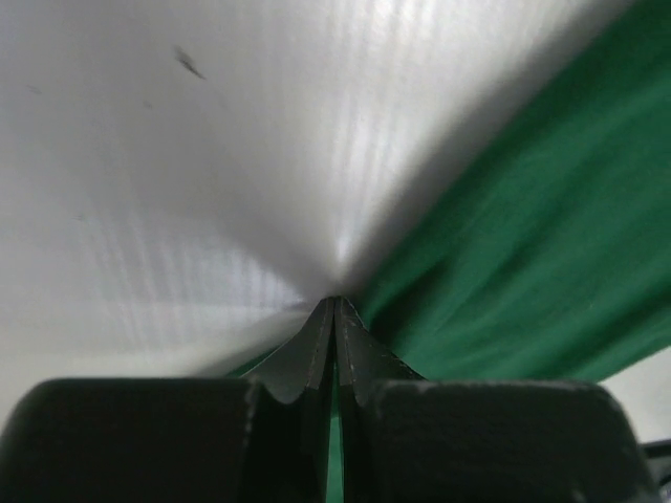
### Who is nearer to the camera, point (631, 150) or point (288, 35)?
point (288, 35)

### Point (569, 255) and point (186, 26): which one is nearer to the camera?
point (186, 26)

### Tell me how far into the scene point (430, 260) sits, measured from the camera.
~13.2 centimeters

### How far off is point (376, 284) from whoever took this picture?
~13.8 centimeters

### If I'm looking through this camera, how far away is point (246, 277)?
~12.9 centimeters

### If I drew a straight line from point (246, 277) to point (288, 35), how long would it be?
~7.1 centimeters

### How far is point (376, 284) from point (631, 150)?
~8.6 centimeters

